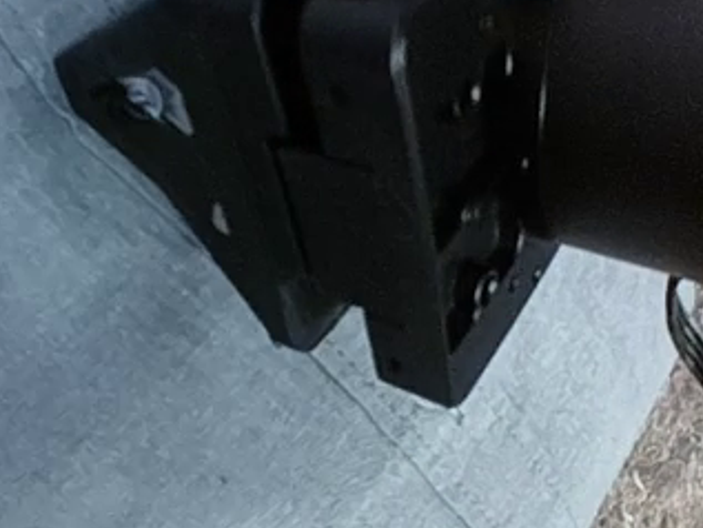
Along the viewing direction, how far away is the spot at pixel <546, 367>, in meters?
0.227 metres
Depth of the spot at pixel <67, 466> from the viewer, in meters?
0.147 metres
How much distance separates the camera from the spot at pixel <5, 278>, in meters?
0.141 metres
